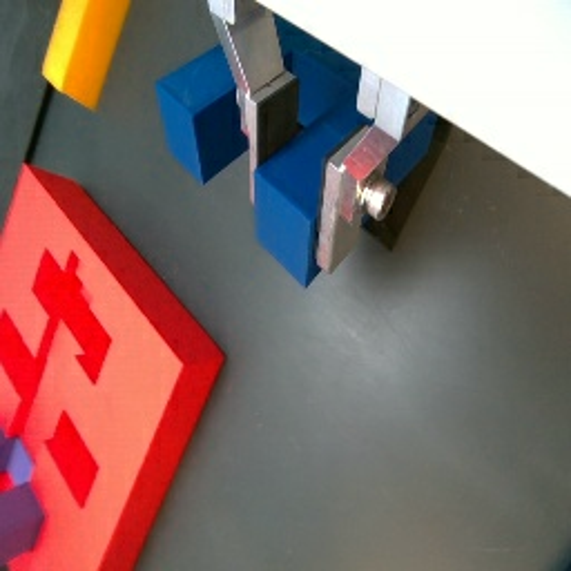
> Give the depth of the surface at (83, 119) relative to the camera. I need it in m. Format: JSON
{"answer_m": 0.368}
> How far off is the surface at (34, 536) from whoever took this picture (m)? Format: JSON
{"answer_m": 0.291}
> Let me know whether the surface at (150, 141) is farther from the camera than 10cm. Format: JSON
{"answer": true}
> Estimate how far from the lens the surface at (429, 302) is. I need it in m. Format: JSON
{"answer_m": 0.217}
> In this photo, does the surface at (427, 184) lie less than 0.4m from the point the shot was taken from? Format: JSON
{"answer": true}
